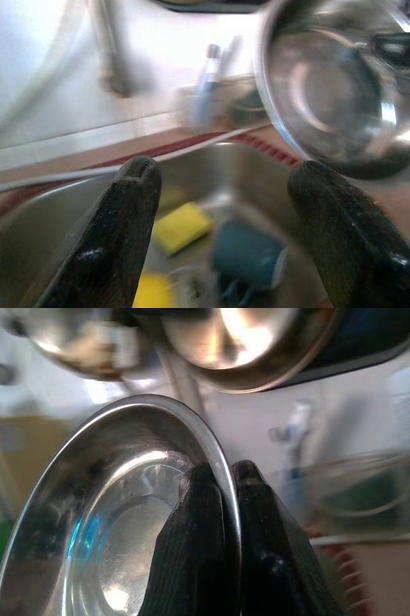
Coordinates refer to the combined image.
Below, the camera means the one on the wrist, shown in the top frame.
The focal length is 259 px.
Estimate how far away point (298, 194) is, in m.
0.095
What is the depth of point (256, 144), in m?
0.456
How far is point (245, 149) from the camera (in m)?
0.468
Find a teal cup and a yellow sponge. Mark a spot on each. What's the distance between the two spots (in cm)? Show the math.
Teal cup: pixel (247, 256), depth ≈ 35.5 cm
Yellow sponge: pixel (183, 226), depth ≈ 46.1 cm
Gap across the image ≈ 9.9 cm
Depth gap = 46.1 - 35.5 = 10.6 cm
Total distance = √(gap across the image² + depth gap²) = √(9.9² + 10.6²) = 14.5 cm
